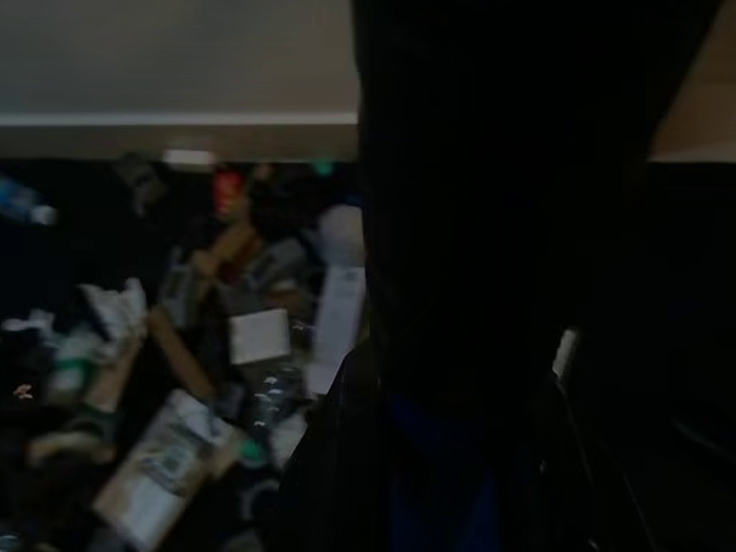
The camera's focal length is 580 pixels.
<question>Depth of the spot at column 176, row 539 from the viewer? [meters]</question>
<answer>The depth is 0.658 m.</answer>
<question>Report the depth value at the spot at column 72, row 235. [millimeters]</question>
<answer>I'd estimate 822 mm.</answer>
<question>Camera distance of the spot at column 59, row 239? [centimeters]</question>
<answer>About 82.1 cm from the camera.</answer>
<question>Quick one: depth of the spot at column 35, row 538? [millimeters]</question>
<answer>628 mm.</answer>
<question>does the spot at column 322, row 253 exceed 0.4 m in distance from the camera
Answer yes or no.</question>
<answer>Yes.</answer>
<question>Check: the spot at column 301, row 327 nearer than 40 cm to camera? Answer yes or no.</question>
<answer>No.</answer>
